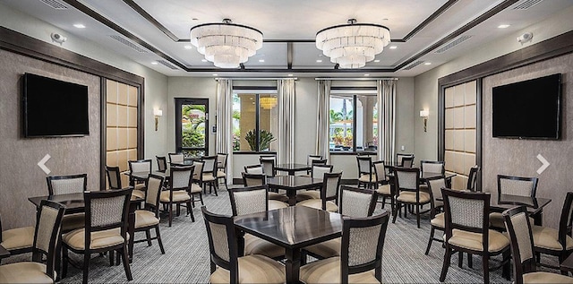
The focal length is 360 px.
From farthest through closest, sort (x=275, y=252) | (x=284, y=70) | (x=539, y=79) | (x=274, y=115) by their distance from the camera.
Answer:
(x=274, y=115), (x=284, y=70), (x=539, y=79), (x=275, y=252)

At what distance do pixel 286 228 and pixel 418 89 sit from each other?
8016 mm

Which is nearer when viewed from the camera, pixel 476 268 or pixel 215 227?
pixel 215 227

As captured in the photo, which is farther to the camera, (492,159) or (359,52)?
(492,159)

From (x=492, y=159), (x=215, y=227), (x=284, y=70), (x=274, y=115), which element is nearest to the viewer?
(x=215, y=227)

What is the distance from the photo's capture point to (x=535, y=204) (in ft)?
12.9

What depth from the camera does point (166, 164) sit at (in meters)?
9.18

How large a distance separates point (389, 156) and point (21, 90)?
27.6ft

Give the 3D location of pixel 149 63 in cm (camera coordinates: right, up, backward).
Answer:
(-311, 178, -810)

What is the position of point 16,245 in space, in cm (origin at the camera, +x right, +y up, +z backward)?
(-259, -100, -344)

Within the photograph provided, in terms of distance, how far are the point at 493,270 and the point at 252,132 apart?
7923 mm

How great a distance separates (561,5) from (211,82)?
314 inches

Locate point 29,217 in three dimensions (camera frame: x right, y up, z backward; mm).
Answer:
(-3571, -1043, -4969)

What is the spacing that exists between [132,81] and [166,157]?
272 centimetres

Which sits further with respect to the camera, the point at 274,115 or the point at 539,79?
the point at 274,115

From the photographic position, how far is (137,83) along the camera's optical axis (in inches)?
318

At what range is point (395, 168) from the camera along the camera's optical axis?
19.9 feet

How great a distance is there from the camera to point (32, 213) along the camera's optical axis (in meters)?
5.03

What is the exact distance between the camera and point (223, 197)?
8.45 meters

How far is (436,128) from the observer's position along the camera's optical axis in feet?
28.1

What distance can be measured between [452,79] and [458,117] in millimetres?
848

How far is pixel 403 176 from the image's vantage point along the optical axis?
601cm

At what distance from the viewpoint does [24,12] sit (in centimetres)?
464
